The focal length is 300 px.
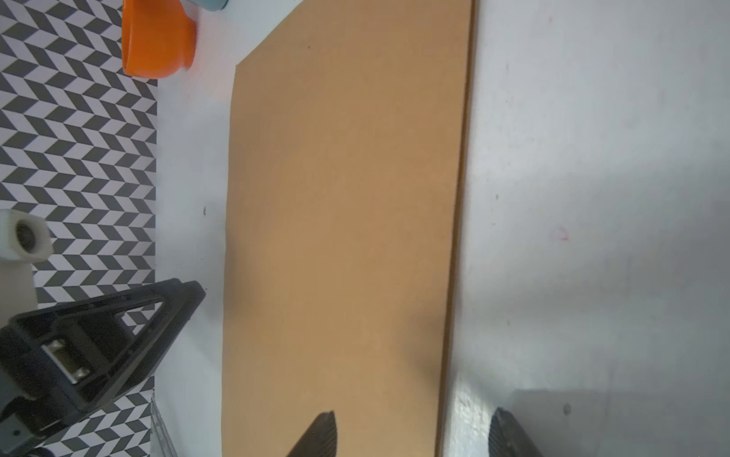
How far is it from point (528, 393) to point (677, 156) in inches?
2.61

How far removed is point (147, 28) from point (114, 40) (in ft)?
1.04

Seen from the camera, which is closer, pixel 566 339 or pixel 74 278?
pixel 566 339

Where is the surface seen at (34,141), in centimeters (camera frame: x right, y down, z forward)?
(-51.0, -12.3, 51.7)

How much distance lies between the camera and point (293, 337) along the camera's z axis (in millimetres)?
184

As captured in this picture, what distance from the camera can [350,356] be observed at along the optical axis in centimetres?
14.2

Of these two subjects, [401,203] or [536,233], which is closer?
[536,233]

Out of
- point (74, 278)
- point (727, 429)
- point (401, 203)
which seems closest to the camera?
point (727, 429)

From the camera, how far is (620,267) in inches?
2.65

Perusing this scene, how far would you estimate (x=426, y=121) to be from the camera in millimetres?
113

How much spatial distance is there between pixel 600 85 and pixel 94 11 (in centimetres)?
76.0

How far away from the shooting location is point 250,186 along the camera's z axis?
0.24 m

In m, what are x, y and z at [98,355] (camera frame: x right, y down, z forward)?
(-0.162, 0.072, 0.192)

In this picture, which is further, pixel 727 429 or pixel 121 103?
pixel 121 103

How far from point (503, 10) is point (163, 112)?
0.56 m

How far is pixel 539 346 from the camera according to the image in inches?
3.15

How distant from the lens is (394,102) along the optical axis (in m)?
0.13

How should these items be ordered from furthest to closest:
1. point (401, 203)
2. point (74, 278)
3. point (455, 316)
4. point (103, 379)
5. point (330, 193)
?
point (74, 278)
point (103, 379)
point (330, 193)
point (401, 203)
point (455, 316)

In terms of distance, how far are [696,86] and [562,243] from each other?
4.0 centimetres

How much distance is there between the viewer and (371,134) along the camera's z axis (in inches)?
5.42

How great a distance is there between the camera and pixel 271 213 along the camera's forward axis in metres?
0.21

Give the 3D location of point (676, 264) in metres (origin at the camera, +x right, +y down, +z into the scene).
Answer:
(0.068, 0.007, 0.060)

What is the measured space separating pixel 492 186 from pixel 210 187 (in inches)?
11.94
